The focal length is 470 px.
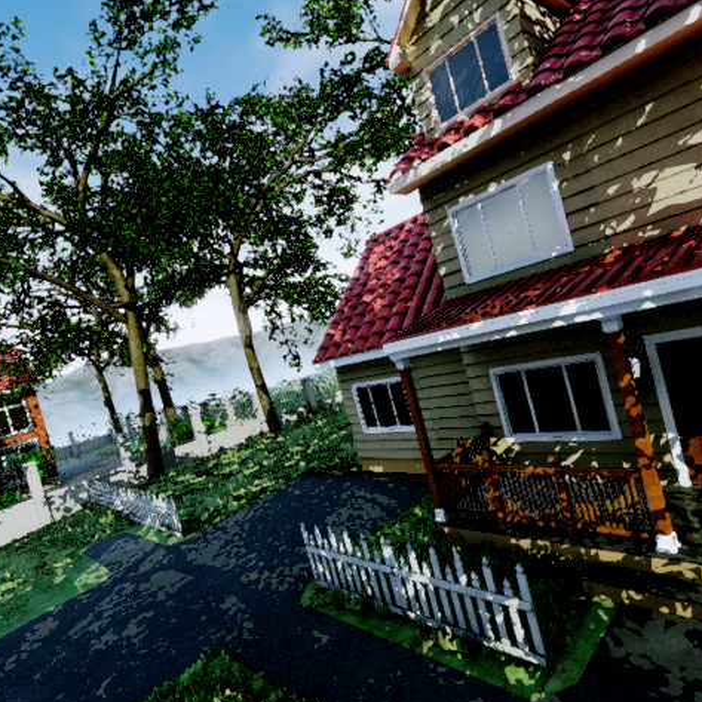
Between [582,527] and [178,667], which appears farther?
[178,667]

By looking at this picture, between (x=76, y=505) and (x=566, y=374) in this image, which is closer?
(x=566, y=374)

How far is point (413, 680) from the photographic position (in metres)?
5.14

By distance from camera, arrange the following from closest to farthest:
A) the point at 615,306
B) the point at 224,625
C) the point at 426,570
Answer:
the point at 615,306
the point at 426,570
the point at 224,625

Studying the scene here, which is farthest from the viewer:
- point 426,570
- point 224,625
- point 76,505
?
point 76,505

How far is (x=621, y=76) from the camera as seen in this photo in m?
6.22

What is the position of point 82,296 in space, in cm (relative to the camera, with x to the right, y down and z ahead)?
(-1072, -218, 1930)

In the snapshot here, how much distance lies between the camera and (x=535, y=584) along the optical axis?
19.7 feet

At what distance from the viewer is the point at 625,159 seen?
6410 mm

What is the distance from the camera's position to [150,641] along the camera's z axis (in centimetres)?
756

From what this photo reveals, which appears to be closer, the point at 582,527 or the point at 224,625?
the point at 582,527

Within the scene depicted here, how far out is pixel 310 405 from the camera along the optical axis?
2669 centimetres

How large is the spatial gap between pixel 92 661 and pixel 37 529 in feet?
43.5

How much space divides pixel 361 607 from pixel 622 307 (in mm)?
5294

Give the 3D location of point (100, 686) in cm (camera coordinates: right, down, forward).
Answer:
(-354, 475, 678)

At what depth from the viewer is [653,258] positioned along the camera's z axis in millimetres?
5373

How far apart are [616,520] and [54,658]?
360 inches

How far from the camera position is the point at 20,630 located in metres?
9.56

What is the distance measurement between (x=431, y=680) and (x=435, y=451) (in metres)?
6.44

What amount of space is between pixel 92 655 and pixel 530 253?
9598 millimetres

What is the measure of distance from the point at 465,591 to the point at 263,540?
6092 mm

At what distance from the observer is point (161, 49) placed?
16.8 meters

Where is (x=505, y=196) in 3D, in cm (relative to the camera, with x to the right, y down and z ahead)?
(257, -255, 782)
